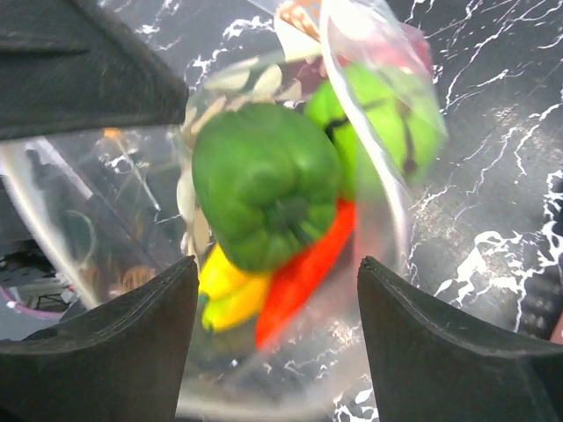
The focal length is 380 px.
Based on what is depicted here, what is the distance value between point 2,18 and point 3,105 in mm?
22

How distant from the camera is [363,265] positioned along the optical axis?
0.138 metres

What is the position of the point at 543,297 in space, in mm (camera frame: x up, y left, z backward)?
(-70, -211, -303)

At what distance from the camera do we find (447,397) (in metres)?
0.068

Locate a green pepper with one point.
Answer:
(265, 180)

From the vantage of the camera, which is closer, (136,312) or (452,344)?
(452,344)

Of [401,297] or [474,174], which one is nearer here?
[401,297]

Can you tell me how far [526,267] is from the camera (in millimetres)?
308

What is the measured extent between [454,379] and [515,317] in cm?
29.5

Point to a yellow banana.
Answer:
[234,294]

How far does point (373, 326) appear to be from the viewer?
12.2cm

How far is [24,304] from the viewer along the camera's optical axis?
42.8 cm

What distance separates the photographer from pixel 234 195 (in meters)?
0.171

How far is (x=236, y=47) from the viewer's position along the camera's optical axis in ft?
1.301

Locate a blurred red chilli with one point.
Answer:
(304,272)

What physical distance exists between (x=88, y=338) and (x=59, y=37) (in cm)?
7.9

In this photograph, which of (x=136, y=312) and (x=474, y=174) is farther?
(x=474, y=174)

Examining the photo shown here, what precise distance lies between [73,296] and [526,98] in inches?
19.03

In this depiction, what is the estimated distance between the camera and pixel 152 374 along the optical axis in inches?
3.77

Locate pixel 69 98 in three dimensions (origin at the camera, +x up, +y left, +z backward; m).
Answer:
(0.032, 0.061, -0.109)
